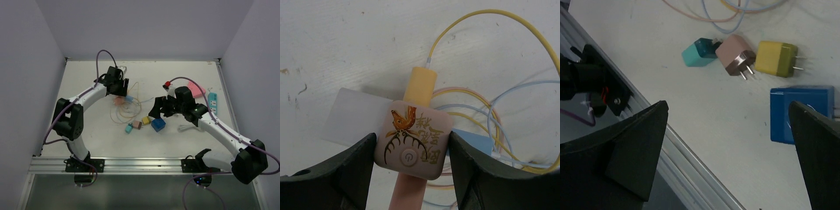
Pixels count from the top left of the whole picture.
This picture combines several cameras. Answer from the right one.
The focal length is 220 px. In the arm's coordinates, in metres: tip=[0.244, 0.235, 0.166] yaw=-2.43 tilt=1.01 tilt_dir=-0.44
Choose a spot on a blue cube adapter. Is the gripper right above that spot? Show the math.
Blue cube adapter: at (781, 114)
Where the gripper would land: (777, 97)
Error right in the image ≈ 0.004 m
Error up in the image ≈ -0.017 m
Image right, in the arm's axes = (cos(yaw), sin(yaw)) = (cos(-2.43), sin(-2.43)) = (-0.757, -0.653)
Image up, in the arm's axes = (-sin(yaw), cos(yaw)) = (0.653, -0.757)
Move = error right × image right + error up × image up = 0.004 × (-0.757, -0.653) + (-0.017) × (0.653, -0.757) = (-0.014, 0.010) m
Target = tip + move = (0.244, 0.235) + (-0.014, 0.010) = (0.230, 0.245) m
Length of the move = √((-0.014)² + 0.010²) = 0.017 m
Lined up (within 0.02 m)? 0.017 < 0.02, so yes
